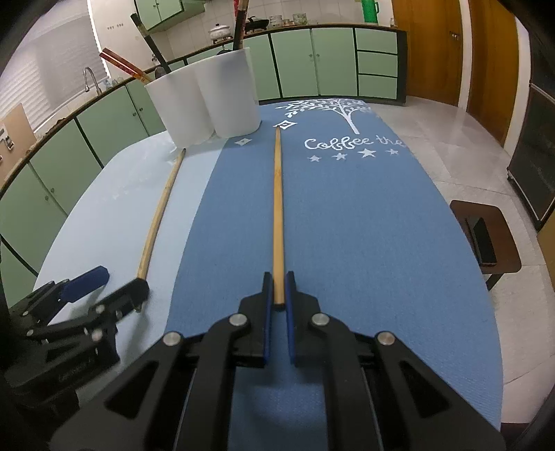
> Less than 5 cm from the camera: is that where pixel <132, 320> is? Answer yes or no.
no
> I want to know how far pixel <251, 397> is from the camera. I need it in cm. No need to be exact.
9 cm
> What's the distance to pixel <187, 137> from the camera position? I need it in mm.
283 mm
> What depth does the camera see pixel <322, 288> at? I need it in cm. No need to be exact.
12 cm
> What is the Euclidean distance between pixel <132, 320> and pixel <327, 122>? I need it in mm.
315 mm
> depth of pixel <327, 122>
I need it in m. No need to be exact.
0.26 m
